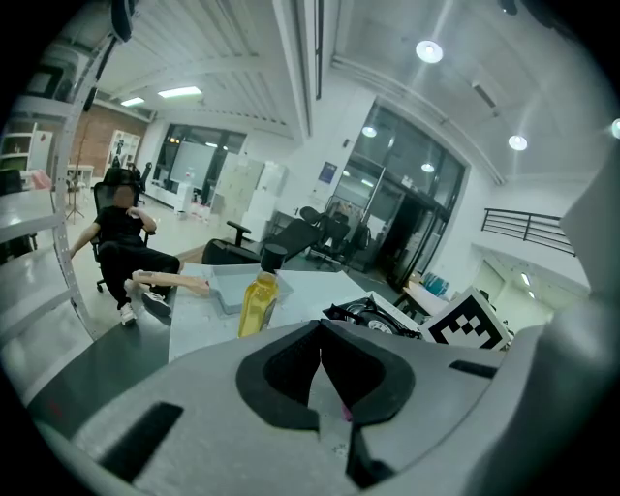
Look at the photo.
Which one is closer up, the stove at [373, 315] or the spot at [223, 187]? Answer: I'd say the stove at [373, 315].
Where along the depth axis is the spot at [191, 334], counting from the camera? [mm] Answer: The camera is 196 millimetres from the spot at [191, 334].
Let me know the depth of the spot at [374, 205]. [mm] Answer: Maybe 3479 millimetres.
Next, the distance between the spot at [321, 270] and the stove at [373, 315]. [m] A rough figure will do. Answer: About 2.51 metres.
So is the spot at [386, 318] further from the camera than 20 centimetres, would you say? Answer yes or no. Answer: Yes.
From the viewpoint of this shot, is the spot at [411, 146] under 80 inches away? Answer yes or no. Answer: No.
